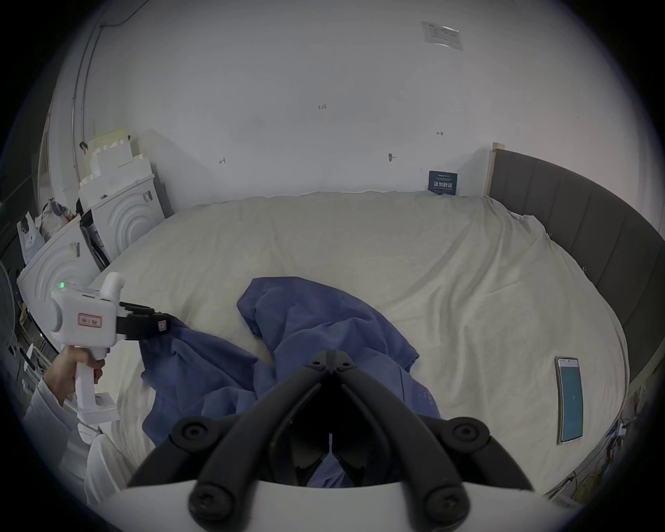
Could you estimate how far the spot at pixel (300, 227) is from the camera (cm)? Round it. roughly 61cm
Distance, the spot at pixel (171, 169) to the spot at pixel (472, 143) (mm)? roughly 1968mm
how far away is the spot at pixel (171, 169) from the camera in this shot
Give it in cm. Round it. roughly 101cm
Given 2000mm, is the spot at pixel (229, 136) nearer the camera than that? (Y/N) Y
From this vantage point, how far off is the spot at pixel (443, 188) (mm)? roughly 946mm
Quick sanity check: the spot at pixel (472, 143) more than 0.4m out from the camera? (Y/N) Y
